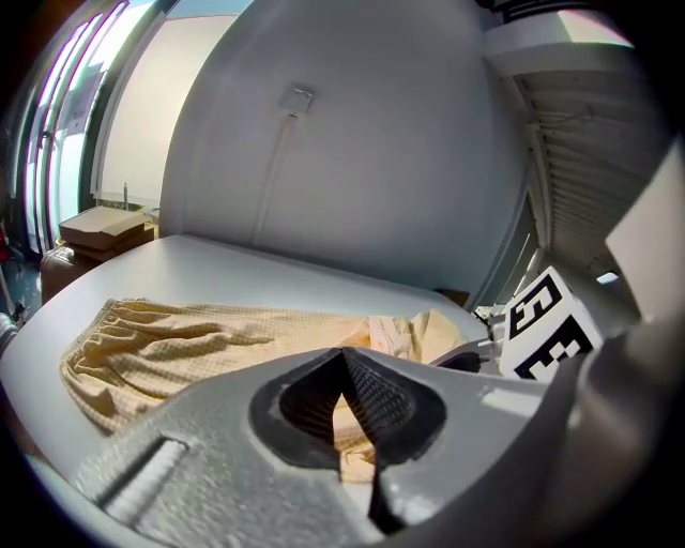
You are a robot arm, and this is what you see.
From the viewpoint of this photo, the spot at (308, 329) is 25.8 cm away.
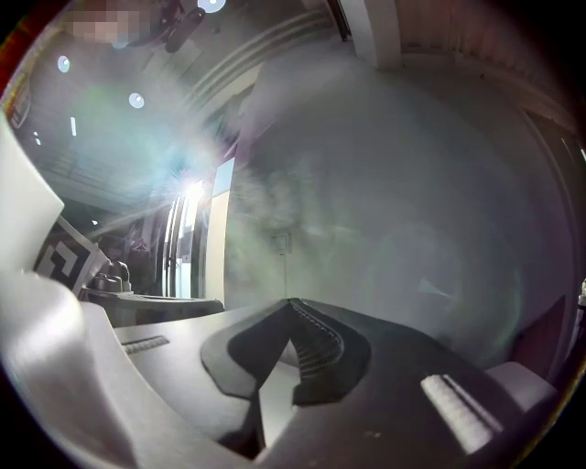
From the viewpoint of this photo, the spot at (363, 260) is 45.2 cm away.
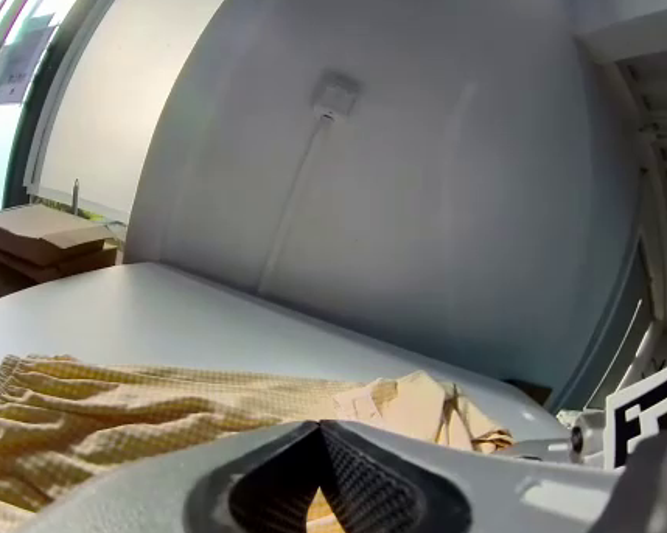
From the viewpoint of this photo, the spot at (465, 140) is 61.0 cm away.
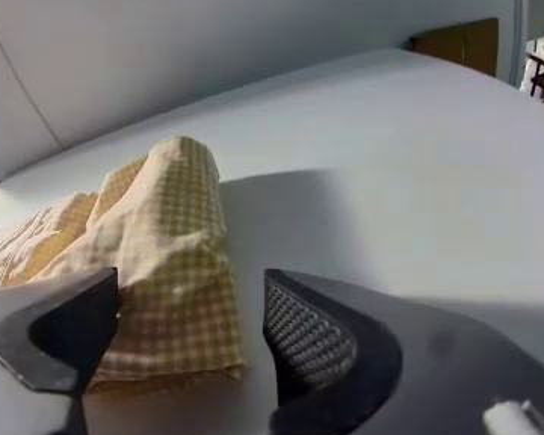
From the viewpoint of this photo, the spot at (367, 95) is 28.0 cm away.
